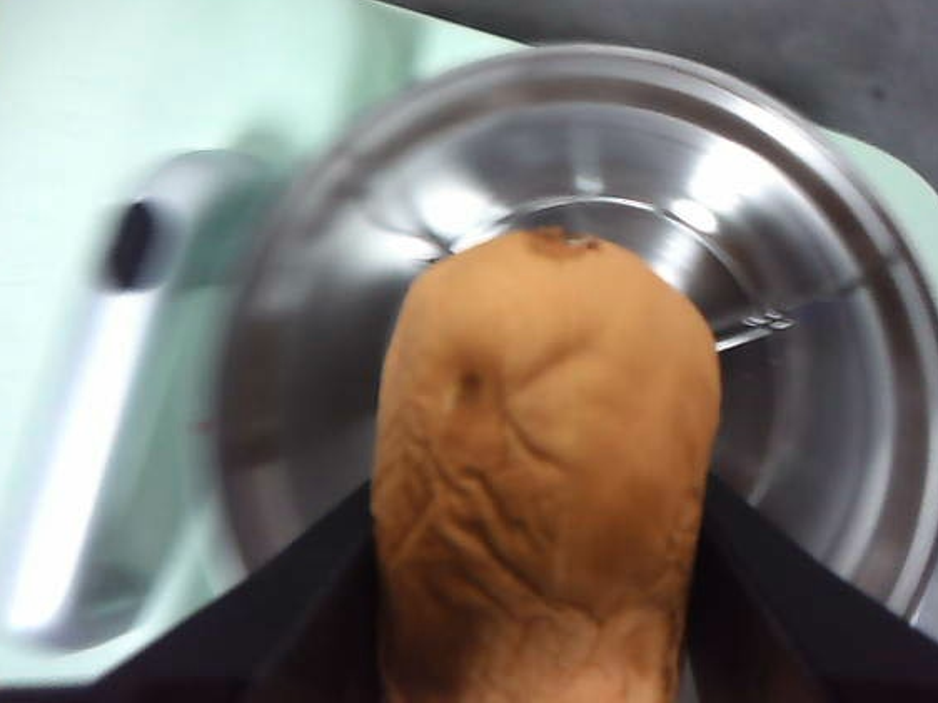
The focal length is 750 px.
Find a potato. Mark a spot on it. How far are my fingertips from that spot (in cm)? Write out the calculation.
Where the fingertips would meet: pixel (538, 480), depth ≈ 12.3 cm
Potato: pixel (546, 453), depth ≈ 7.8 cm
Ahead = object depth − fingertip depth = 7.8 − 12.3 = -4.5 cm
Right of the fingertips ≈ 0.0 cm
Down from the fingertips ≈ -1.4 cm
Distance = √(ahead² + right² + down²) = √((-4.5)² + 0.0² + (-1.4)²) = 4.7 cm
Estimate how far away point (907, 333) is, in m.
0.143
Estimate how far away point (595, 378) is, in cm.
8.0
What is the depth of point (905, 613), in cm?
14.3
